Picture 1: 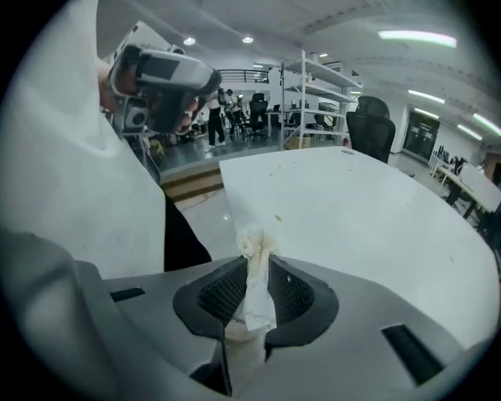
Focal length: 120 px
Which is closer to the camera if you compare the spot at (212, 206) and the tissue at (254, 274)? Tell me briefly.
The tissue at (254, 274) is closest.
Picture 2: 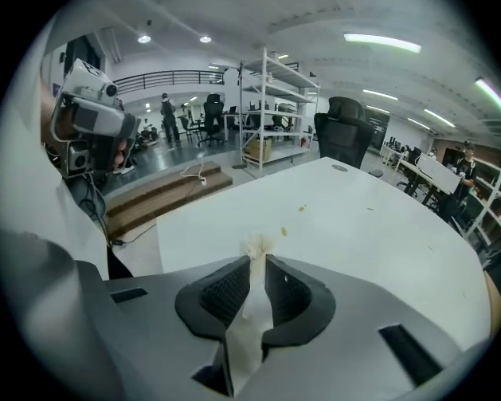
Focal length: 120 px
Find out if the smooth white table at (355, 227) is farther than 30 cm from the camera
no
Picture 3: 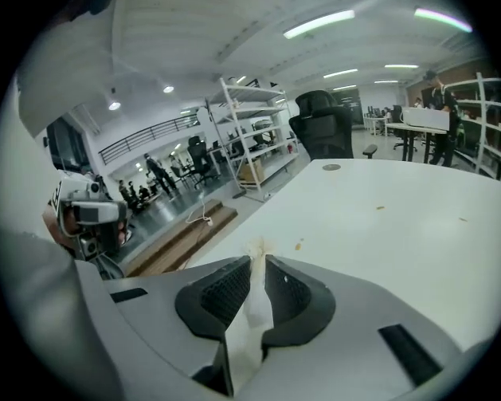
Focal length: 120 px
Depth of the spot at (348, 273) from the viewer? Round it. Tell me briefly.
I'd say 10 cm.
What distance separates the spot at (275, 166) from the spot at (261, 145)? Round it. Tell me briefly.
approx 60 cm
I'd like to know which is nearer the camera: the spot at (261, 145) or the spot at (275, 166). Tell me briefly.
The spot at (261, 145) is the nearer one.
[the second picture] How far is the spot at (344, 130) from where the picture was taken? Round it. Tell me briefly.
Close to 60 cm.
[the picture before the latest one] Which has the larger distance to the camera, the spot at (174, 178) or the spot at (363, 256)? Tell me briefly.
the spot at (174, 178)
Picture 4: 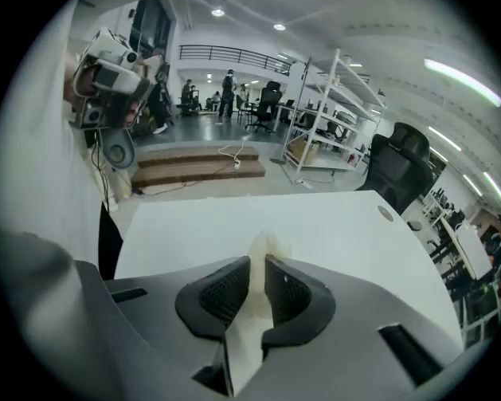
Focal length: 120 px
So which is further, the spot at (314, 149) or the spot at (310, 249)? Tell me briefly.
The spot at (314, 149), I'd say.
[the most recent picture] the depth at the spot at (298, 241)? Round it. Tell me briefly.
It's about 14 cm away.
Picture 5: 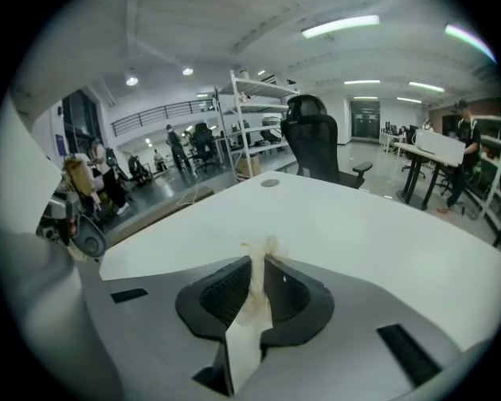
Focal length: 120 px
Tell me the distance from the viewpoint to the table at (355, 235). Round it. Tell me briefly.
Estimated at 14 cm.
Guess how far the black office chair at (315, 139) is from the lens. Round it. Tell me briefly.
That's 60 cm.
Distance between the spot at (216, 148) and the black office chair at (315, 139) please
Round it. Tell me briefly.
My estimate is 317 cm.
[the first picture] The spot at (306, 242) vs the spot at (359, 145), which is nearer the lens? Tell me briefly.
The spot at (306, 242), it seems.
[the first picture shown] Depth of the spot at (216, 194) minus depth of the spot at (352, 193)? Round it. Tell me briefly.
By about 148 cm.
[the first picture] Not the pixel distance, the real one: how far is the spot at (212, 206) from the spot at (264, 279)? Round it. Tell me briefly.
I get 148 cm.
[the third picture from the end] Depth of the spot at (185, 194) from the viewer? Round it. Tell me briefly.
Around 297 cm.
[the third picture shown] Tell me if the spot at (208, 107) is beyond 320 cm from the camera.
no
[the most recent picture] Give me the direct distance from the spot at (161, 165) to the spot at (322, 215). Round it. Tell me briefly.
Just about 544 cm.
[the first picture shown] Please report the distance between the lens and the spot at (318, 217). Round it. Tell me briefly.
I'd estimate 16 cm.
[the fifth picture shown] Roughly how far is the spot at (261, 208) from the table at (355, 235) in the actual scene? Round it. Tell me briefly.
Best guess: 18 cm.
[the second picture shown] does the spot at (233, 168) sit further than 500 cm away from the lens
no
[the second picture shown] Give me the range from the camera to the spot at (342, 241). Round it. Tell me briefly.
13 cm from the camera.
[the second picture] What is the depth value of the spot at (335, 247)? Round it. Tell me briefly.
That's 13 cm.
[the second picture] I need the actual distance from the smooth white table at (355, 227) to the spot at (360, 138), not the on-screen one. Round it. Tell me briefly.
Just about 76 cm.
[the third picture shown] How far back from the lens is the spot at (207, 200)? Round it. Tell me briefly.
224 cm.
